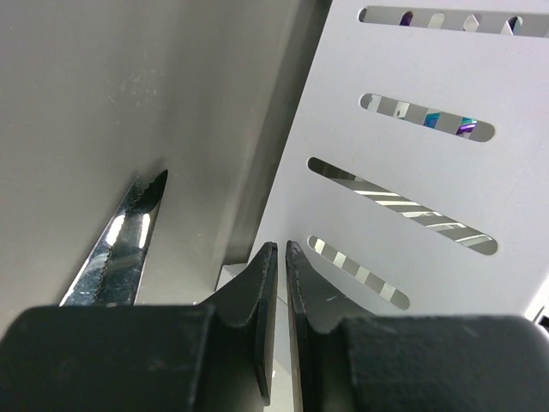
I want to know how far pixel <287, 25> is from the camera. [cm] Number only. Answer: 15.4
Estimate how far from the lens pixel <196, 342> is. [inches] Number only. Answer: 1.3
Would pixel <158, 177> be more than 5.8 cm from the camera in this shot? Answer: Yes
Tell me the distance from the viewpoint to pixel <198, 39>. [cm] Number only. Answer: 13.0
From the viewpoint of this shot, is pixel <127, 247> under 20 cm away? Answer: Yes
